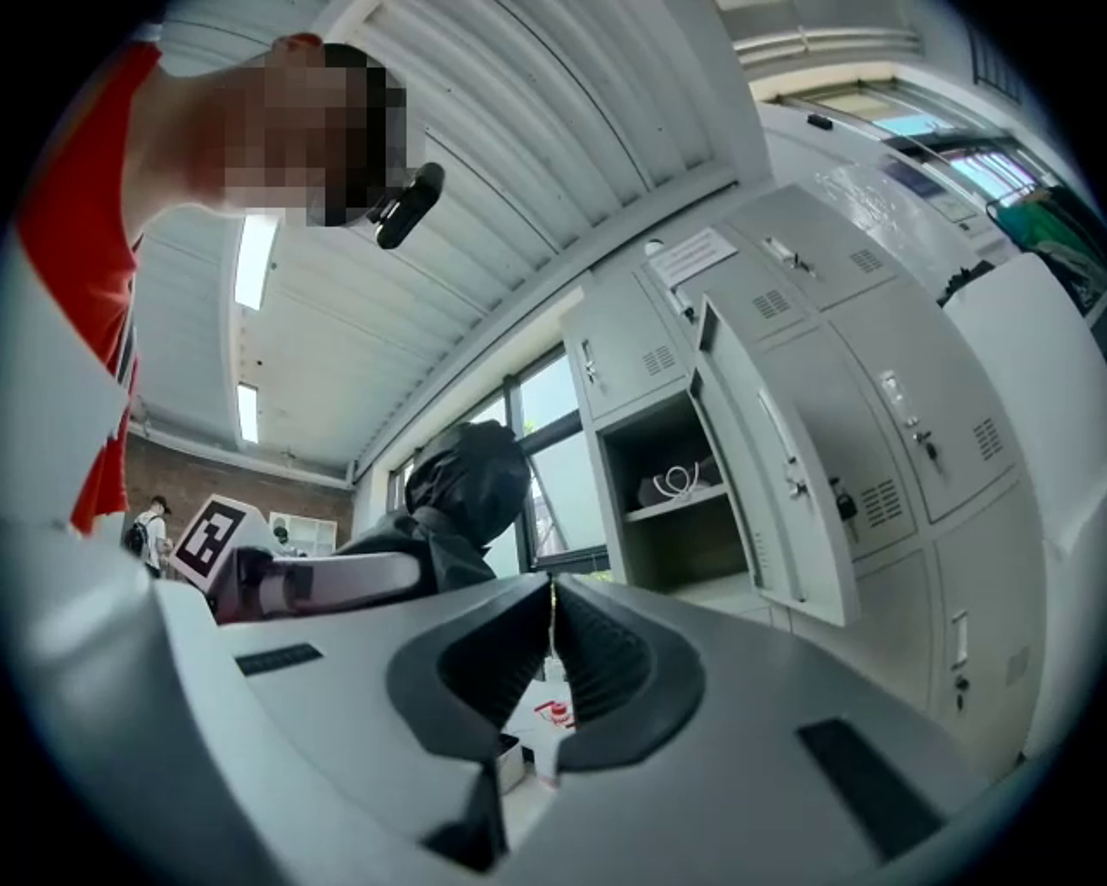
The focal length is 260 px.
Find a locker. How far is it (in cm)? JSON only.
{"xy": [616, 340], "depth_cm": 67.4}
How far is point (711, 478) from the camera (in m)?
0.579
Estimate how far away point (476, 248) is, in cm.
147.3
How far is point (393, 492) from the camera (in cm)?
338.8
